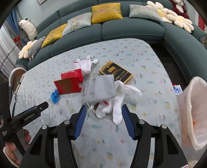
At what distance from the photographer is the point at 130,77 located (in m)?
0.213

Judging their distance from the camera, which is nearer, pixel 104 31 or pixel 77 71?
pixel 77 71

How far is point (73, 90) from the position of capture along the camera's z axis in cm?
24.0

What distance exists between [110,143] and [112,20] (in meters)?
1.068

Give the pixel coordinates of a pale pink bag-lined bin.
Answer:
(194, 109)

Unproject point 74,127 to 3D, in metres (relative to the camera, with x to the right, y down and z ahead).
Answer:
(-0.031, 0.042, 0.072)

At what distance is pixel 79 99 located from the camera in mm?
228

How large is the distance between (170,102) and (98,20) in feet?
3.530

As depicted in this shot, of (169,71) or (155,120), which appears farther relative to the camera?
(169,71)

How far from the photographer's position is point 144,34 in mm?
603

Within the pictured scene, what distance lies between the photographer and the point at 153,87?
0.633 ft

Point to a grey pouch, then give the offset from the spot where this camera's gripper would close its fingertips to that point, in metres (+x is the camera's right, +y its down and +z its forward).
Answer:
(102, 89), offset (-0.005, -0.031, 0.059)

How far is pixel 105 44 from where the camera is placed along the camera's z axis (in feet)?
1.162

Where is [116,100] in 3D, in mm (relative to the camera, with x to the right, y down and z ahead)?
(28, 31, 177)

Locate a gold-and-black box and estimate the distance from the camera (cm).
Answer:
(116, 72), 23.1 cm

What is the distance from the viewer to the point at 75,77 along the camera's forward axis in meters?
0.213

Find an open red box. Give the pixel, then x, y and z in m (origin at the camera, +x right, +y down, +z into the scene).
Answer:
(70, 82), at (-0.097, -0.014, 0.220)

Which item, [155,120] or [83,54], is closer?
[155,120]

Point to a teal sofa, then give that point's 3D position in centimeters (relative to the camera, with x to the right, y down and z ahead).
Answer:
(129,30), at (24.1, -54.6, 59.9)

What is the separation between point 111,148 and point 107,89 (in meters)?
0.142

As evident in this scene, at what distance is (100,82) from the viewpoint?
0.202 meters

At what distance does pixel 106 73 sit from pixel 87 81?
0.070 meters
